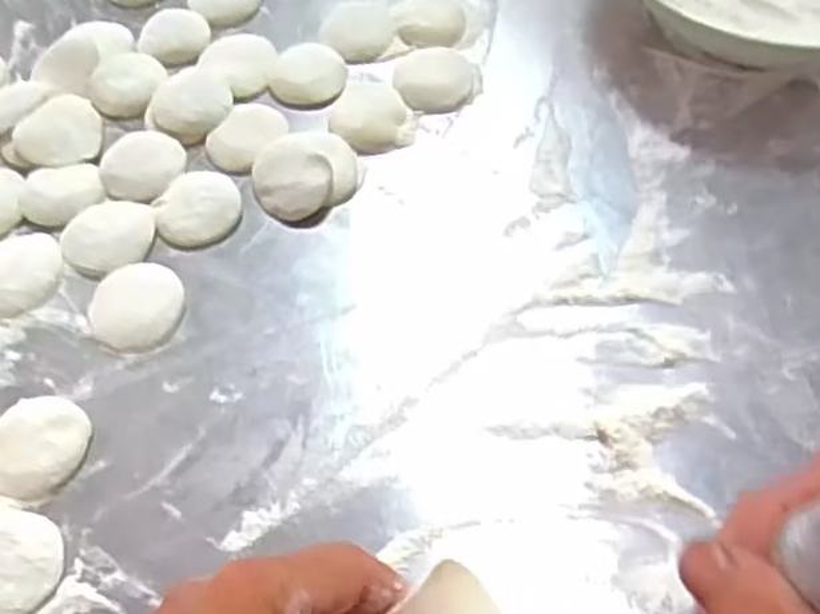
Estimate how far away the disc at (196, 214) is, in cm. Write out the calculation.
Edges: (151, 205), (242, 205)
True size ≈ 4.2 cm
Apparent size = 242 − 151 = 91 px
Focal length ≈ 850 px
Distance from the camera = focal length × true size ÷ apparent size = 850 × 4.2 ÷ 91 = 39.2 cm
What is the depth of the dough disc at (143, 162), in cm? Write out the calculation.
Edges: (98, 166), (186, 166)
True size ≈ 4.2 cm
Apparent size = 186 − 98 = 88 px
Distance from the camera = focal length × true size ÷ apparent size = 850 × 4.2 ÷ 88 = 40.6 cm
